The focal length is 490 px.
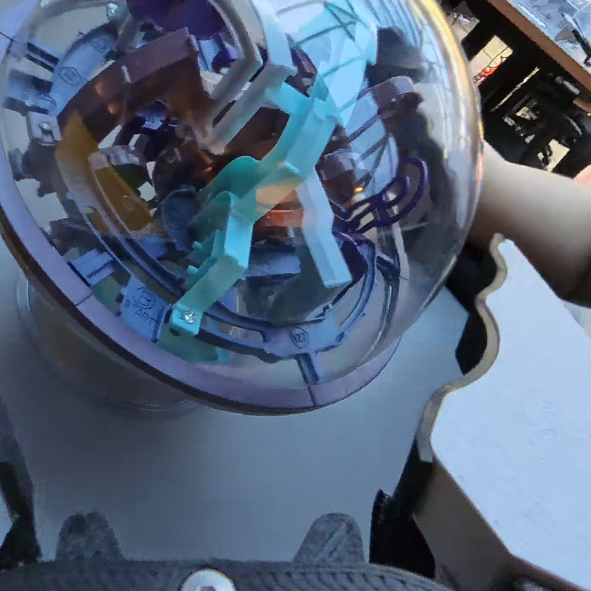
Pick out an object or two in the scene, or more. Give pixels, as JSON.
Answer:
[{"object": "tilted clear plastic maze sphere", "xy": [226, 147]}]

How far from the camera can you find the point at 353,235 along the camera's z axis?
0.13 metres

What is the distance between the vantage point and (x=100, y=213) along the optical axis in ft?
0.36

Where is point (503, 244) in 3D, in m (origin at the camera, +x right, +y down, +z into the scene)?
(0.048, -0.013, 0.126)

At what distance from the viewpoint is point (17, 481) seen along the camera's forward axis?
70mm

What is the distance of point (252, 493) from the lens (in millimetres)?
211

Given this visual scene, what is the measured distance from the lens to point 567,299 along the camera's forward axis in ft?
1.55

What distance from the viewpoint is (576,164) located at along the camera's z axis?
72.73 inches

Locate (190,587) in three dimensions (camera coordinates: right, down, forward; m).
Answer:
(-0.012, 0.031, 0.053)

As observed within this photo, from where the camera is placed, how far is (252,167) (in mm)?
109

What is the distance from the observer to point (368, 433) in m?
0.27
